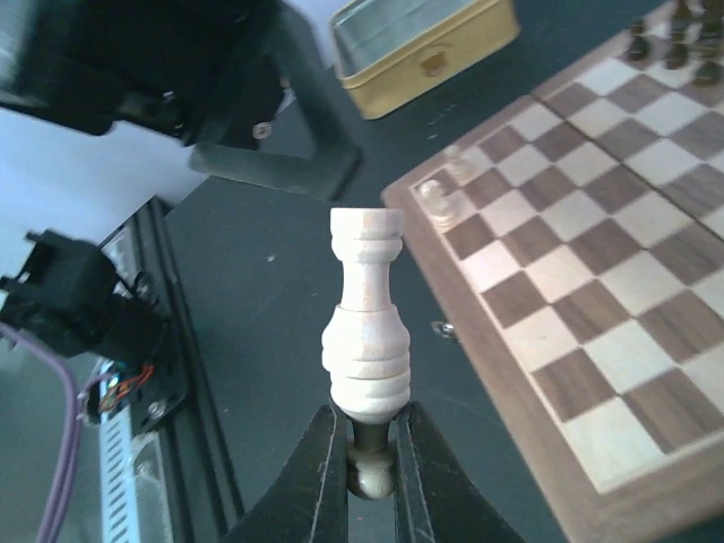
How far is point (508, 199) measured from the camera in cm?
31.0

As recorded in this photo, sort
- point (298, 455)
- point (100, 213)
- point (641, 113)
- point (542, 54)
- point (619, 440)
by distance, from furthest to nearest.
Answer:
point (100, 213) → point (542, 54) → point (641, 113) → point (619, 440) → point (298, 455)

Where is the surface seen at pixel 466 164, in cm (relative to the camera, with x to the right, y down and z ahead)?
(8.4, -8.3, 33.9)

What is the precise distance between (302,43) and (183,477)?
349 millimetres

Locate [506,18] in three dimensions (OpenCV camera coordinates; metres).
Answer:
(0.144, -0.246, 0.425)

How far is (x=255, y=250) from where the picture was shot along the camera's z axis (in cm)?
47.6

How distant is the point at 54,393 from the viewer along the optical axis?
1.762ft

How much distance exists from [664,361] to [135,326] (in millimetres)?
418

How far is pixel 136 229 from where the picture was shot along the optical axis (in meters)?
0.660

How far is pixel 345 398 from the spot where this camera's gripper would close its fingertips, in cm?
1.8

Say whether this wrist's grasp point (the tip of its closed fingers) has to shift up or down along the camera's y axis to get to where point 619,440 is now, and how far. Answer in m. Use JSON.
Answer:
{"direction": "down", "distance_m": 0.045}

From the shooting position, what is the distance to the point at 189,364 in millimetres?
424

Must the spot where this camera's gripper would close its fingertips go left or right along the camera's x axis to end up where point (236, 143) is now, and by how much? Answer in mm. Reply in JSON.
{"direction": "left", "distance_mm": 46}

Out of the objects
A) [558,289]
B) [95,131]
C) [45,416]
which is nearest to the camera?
[95,131]

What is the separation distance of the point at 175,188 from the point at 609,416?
672 millimetres

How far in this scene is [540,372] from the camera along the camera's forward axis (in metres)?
0.238

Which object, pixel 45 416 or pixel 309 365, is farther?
pixel 45 416

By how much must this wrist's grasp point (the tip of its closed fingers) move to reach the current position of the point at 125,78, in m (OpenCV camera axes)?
(-0.080, -0.098, 0.051)

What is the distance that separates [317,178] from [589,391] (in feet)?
0.598

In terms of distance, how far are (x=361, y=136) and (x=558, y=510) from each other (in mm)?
398

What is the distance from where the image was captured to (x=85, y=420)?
458mm

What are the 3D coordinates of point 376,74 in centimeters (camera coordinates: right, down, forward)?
(1.9, -20.3, 45.0)

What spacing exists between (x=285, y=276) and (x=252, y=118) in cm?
27.8

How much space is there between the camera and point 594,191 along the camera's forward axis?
0.912ft

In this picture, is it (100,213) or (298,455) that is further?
(100,213)

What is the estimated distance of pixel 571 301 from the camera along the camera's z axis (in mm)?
250
